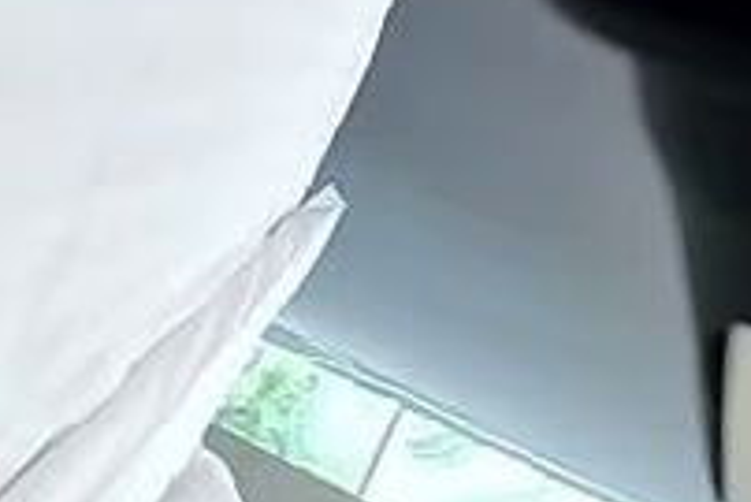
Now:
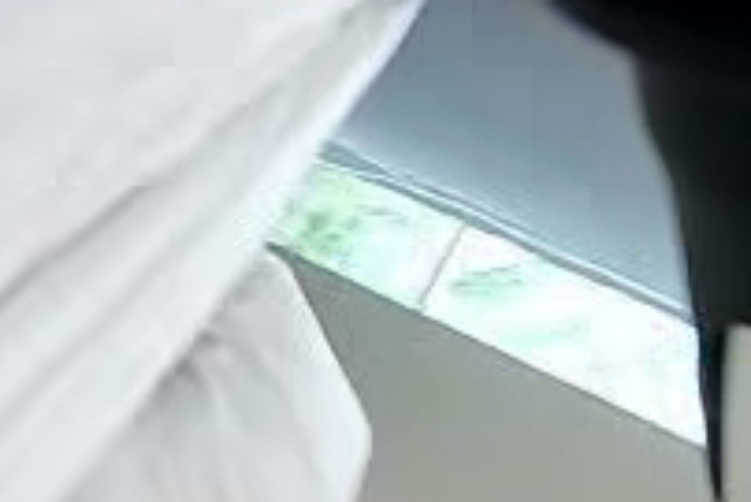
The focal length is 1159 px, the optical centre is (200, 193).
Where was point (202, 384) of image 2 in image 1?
out of view
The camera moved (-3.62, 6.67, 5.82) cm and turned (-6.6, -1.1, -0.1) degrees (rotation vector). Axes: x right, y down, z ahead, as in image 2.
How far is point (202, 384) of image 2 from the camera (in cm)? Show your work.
Same point in image 1: out of view, so can't triangulate
Estimated depth ≈ 87.3 cm
